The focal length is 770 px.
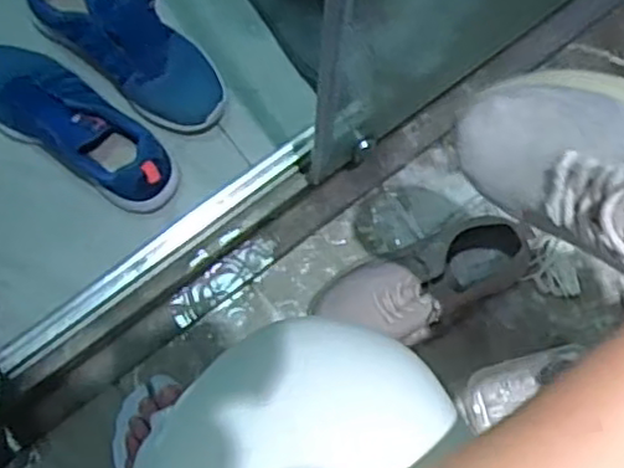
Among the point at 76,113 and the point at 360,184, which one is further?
the point at 360,184

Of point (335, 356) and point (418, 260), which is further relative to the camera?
point (418, 260)

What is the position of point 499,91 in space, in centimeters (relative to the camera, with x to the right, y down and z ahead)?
(11.3, -8.6, 46.4)

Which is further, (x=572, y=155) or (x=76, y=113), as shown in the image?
(x=76, y=113)

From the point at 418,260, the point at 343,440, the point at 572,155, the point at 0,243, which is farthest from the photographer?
the point at 0,243

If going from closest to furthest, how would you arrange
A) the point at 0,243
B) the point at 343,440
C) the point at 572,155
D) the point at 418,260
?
the point at 343,440 → the point at 572,155 → the point at 418,260 → the point at 0,243

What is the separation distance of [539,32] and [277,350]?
75.5 cm

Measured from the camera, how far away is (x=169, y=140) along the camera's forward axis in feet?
2.867

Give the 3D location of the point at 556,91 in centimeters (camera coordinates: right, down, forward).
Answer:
(13.9, -8.1, 43.9)

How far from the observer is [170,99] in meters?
0.872

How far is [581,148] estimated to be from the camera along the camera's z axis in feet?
1.359

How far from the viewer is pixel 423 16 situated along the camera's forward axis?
918 millimetres

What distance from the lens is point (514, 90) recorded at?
1.501 ft

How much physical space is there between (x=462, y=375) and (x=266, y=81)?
16.22 inches

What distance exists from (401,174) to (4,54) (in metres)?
0.479

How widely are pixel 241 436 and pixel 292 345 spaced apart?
1.93 inches

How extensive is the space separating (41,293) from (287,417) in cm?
61.6

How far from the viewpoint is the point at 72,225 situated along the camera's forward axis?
89.6 cm

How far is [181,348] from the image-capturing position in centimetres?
84.1

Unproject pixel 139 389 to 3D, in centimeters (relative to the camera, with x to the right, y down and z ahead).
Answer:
(-18.6, 16.7, 82.4)

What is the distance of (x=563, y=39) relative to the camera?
973mm

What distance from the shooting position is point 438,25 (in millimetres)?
924

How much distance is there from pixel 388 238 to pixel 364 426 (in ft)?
1.852
